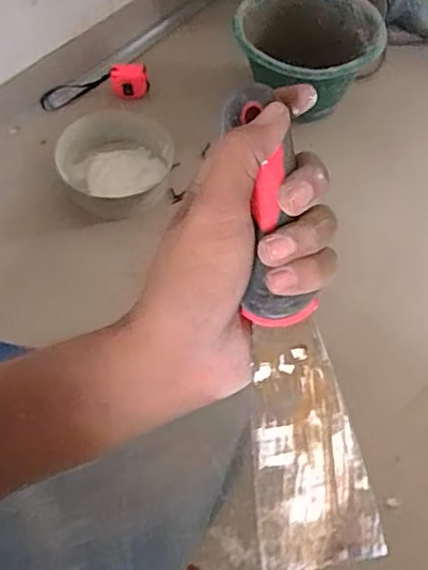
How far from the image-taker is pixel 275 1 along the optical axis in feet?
3.388

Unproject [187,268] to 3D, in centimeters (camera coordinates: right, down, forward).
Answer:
(-1.1, -0.9, 25.0)

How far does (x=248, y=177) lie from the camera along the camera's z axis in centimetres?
25.3

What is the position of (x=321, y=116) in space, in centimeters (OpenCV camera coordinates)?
(20.6, -32.1, 108.2)

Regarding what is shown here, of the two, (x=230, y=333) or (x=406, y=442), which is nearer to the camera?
(x=230, y=333)

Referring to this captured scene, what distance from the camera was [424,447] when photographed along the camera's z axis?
2.741ft

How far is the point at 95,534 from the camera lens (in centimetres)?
57.6

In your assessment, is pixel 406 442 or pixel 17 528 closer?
pixel 17 528

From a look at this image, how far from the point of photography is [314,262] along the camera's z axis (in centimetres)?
26.1

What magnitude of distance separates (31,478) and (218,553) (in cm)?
48.3

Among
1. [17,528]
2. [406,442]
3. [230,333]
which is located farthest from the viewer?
[406,442]

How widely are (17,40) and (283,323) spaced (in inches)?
33.76

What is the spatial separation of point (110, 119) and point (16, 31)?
0.687ft

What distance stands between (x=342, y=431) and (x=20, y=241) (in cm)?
80.0

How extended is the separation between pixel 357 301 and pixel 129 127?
483mm

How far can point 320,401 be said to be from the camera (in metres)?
0.273

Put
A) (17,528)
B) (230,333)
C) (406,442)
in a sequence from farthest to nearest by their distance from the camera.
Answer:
(406,442), (17,528), (230,333)

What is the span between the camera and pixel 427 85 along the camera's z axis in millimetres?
1130

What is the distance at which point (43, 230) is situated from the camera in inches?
38.49

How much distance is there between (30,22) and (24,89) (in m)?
0.129

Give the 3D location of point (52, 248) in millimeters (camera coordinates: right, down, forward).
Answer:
(-257, -69, 988)

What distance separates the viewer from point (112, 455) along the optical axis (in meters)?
0.623
